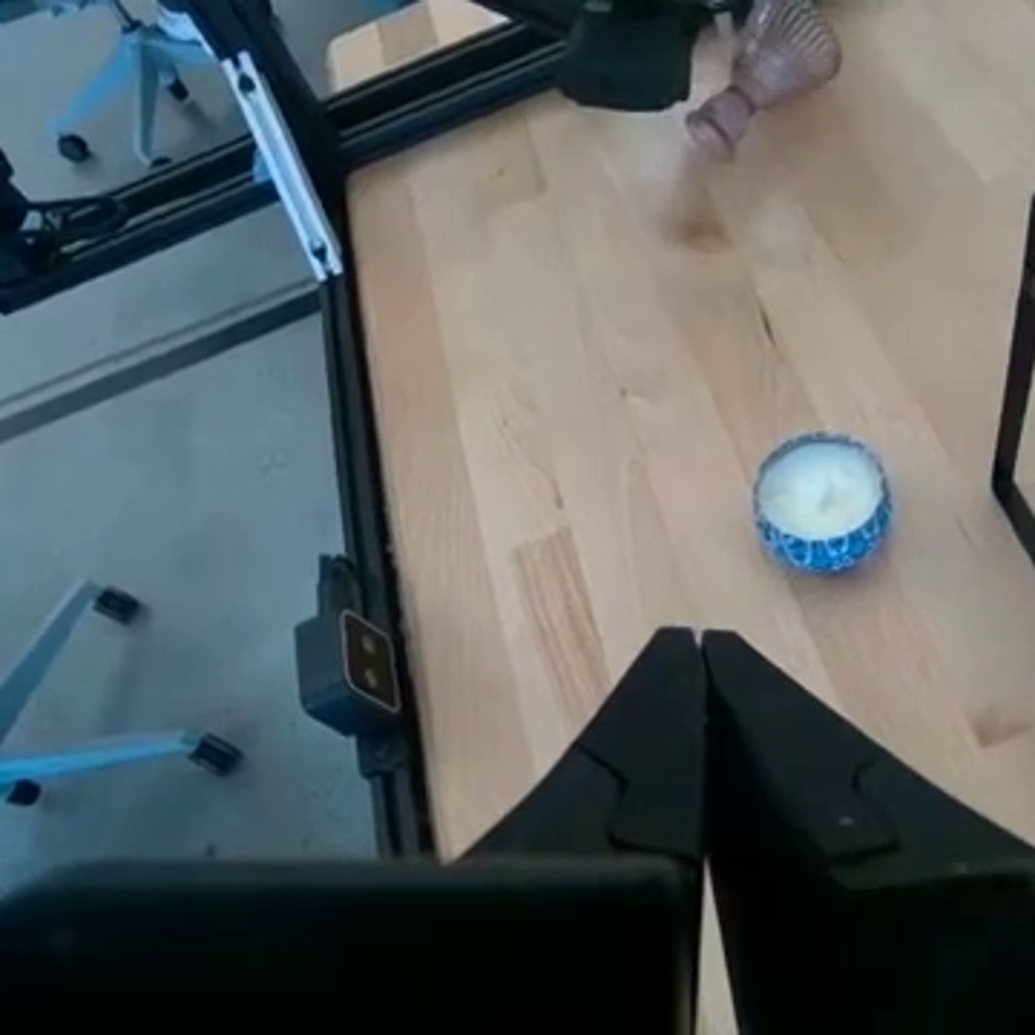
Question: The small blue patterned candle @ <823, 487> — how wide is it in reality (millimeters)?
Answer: 60

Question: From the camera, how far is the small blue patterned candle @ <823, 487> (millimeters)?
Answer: 429

